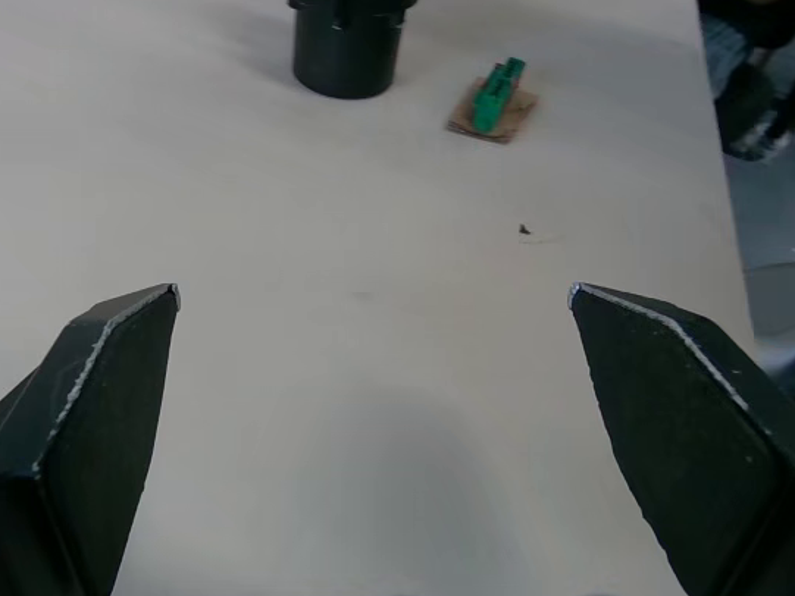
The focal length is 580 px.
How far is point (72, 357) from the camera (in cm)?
6.9
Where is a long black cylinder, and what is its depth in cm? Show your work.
Position in the image: (349, 62)
Edges: (295, 50), (396, 58)
Span in pixels = √((396 − 295)² + (58 − 50)²) = 101 px
True span ≈ 4.5 cm
Distance from the camera = focal length × true span / span in pixels = 580 × 4.5 / 101 = 25.8 cm
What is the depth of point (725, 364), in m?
0.067
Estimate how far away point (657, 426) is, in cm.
7.7
